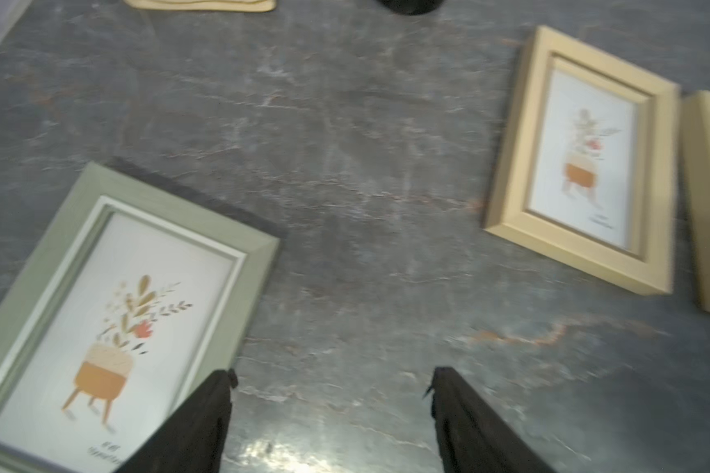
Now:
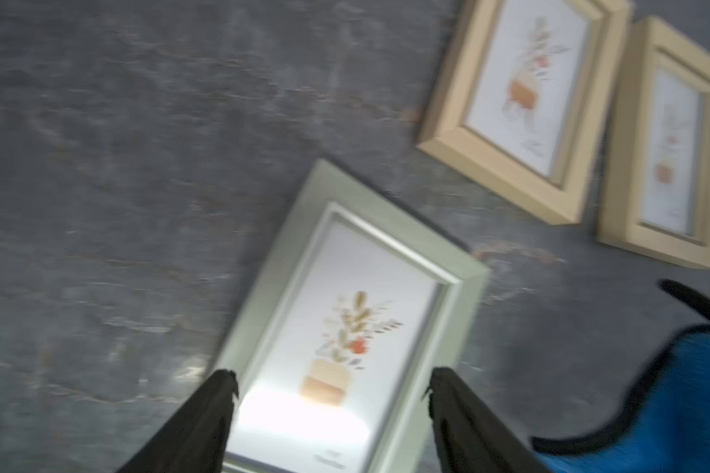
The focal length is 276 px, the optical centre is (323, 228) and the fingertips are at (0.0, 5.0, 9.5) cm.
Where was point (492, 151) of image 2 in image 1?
[559, 229]
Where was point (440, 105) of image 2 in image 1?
[501, 192]
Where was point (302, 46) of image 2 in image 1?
[380, 162]
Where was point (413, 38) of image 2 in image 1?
[468, 143]
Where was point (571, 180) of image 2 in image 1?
[651, 249]
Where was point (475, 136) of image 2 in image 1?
[538, 216]
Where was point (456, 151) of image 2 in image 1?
[518, 231]
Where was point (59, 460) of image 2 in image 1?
out of view
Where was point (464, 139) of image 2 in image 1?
[527, 220]
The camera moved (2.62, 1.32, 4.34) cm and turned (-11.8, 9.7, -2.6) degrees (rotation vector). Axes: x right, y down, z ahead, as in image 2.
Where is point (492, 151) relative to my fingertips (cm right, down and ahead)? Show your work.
Same point in image 1: (559, 229)
Lens distortion: small, but non-square pixels can throw off triangulation
Depth by eye ≈ 20.1 cm
Right of the camera ≈ 12.4 cm
Down from the camera ≈ -5.2 cm
Offset = (right, down, depth) − fingertips = (12.4, -5.2, 20.1) − (0.0, 5.0, 9.5) = (12.4, -10.2, 10.6) cm
Between the fingers? no
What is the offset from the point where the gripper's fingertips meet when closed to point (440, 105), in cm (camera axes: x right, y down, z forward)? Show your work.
Same point in image 1: (501, 192)
Lens distortion: small, but non-square pixels can throw off triangulation
Depth by eye ≈ 19.3 cm
Right of the camera ≈ 8.2 cm
Down from the camera ≈ -8.1 cm
Offset = (right, down, depth) − fingertips = (8.2, -8.1, 19.3) − (0.0, 5.0, 9.5) = (8.2, -13.1, 9.8) cm
Between the fingers? no
